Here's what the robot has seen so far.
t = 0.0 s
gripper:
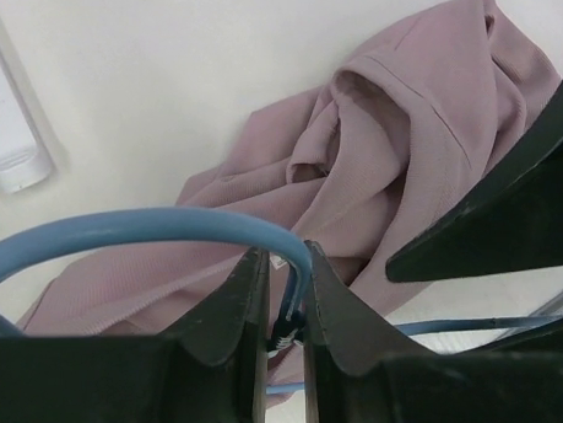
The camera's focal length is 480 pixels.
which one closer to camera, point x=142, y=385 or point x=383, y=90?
Point x=142, y=385

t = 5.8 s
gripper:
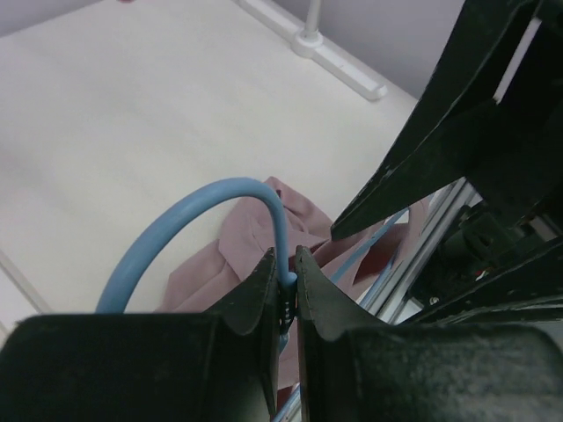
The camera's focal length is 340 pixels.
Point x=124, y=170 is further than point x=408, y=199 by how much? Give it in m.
0.309m

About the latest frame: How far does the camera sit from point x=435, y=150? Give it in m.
0.148m

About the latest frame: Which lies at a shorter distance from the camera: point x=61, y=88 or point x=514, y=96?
Point x=514, y=96

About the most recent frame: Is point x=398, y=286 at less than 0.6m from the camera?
Yes

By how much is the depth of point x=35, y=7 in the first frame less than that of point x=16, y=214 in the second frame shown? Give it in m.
0.108m

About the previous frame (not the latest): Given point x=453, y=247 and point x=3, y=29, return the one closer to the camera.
Point x=453, y=247

